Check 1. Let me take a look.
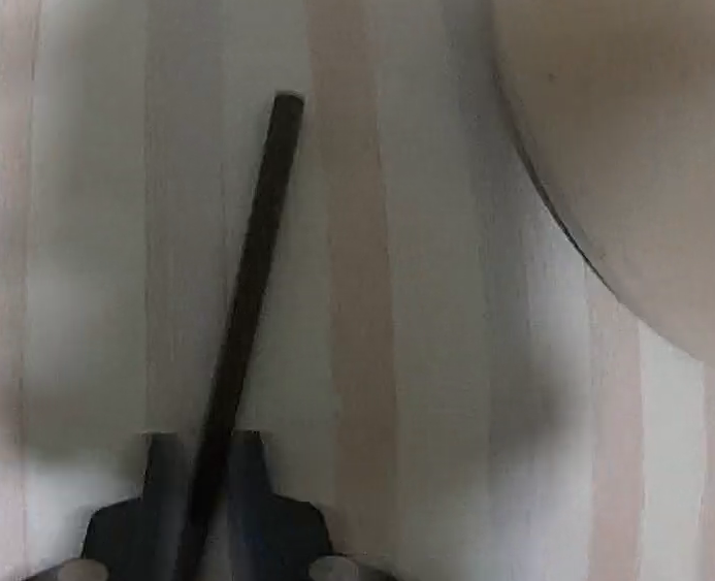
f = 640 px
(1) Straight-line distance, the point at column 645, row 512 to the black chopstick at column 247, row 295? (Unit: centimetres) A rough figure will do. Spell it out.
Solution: ten centimetres
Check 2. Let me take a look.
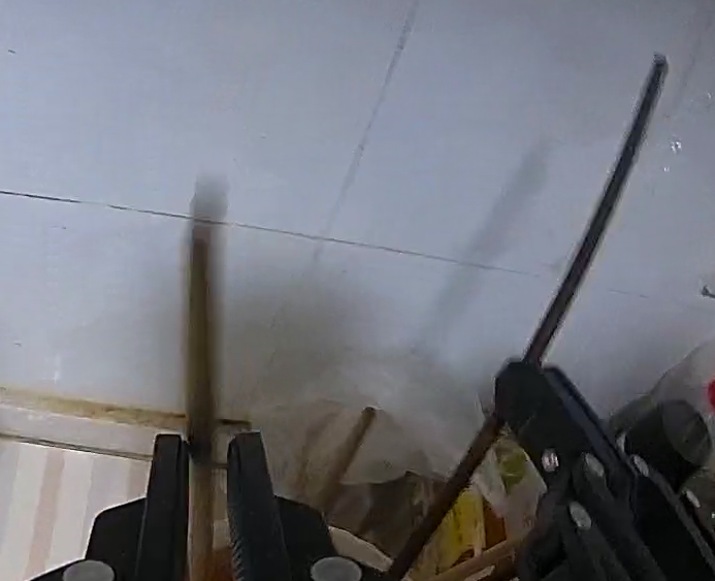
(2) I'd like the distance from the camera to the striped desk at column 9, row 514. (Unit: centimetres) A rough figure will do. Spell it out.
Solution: thirty-five centimetres
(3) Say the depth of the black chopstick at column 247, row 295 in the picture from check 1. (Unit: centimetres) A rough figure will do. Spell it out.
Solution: eleven centimetres
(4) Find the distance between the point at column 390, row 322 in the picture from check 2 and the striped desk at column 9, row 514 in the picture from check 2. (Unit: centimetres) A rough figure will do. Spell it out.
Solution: twenty-seven centimetres
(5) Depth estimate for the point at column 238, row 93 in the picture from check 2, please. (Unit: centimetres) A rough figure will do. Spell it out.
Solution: twenty-three centimetres
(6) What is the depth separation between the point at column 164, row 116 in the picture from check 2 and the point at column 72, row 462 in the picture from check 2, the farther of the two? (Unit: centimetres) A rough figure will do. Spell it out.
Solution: sixteen centimetres
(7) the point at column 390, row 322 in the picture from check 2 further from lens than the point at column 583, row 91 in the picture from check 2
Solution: yes
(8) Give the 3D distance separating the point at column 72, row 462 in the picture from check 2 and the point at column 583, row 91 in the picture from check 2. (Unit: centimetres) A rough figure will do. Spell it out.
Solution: thirty-eight centimetres
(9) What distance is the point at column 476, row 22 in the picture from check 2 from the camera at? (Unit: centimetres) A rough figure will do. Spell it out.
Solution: twenty-two centimetres
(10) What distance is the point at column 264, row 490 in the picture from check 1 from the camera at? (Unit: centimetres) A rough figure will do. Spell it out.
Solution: ten centimetres
